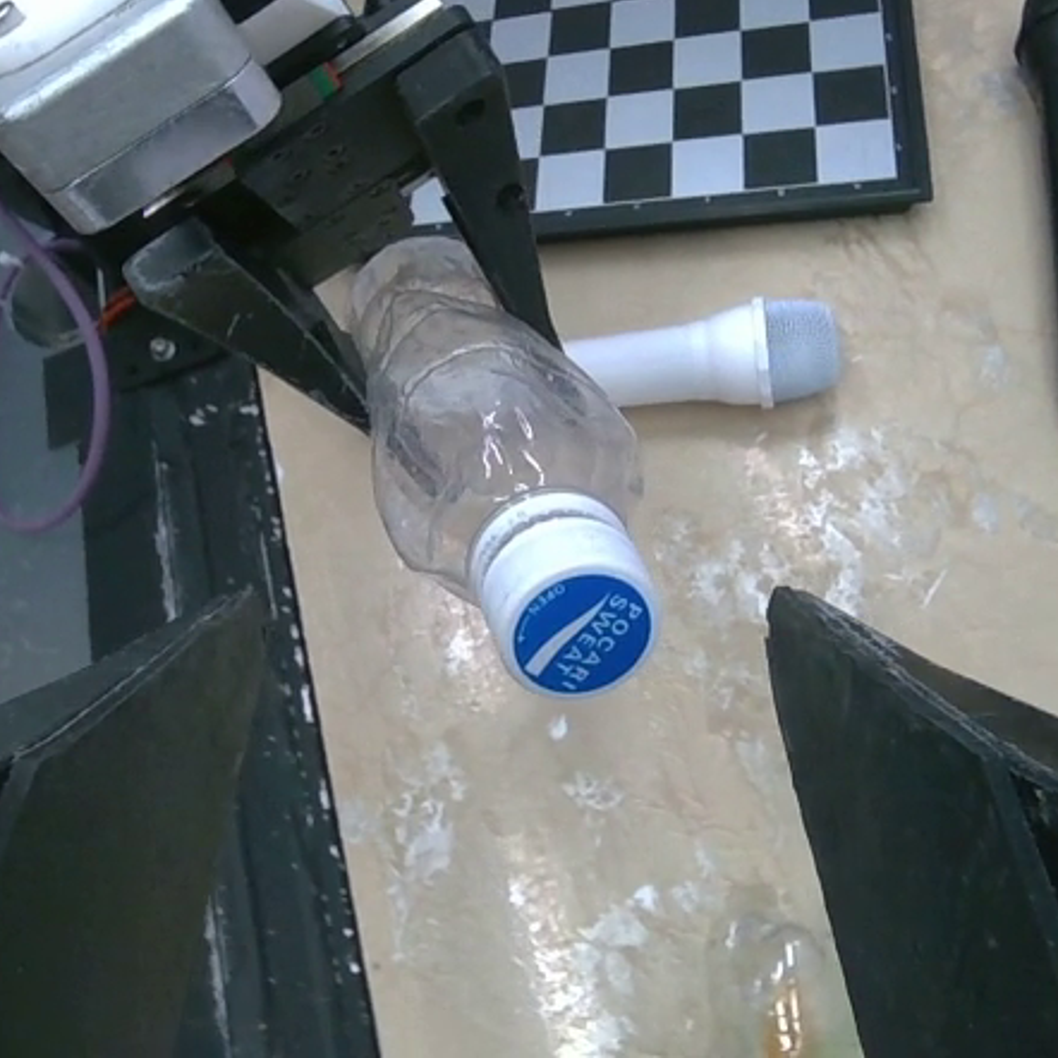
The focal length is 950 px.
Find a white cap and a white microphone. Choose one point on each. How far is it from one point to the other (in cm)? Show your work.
White cap: pixel (561, 580), depth ≈ 15.7 cm
White microphone: pixel (769, 353), depth ≈ 40.1 cm
Offset across the image ≈ 12.5 cm
Depth offset = 40.1 − 15.7 = 24.4 cm
Distance = √(offset across the image² + depth offset²) = √(12.5² + 24.4²) = 27.4 cm
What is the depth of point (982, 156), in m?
0.461
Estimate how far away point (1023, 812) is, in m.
0.073
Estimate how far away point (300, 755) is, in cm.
43.2
